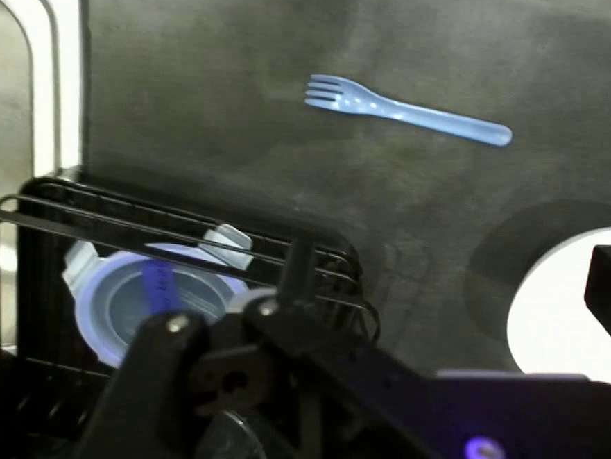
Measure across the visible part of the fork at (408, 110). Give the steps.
Real span ≈ 17.4 cm
Endpoints: (307, 87), (512, 134)
Span in the image = √((512 - 307)² + (134 - 87)²) = 210 px
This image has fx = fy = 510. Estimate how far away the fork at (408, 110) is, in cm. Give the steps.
Depth = focal length × real span / span in the image = 510 × 17.4 / 210 = 42.3 cm
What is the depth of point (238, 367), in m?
0.11
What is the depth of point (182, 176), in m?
0.45
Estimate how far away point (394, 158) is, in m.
0.44
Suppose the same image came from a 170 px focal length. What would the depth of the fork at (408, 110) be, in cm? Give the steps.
Depth = focal length × real span / span in the image = 170 × 17.4 / 210 = 14.1 cm
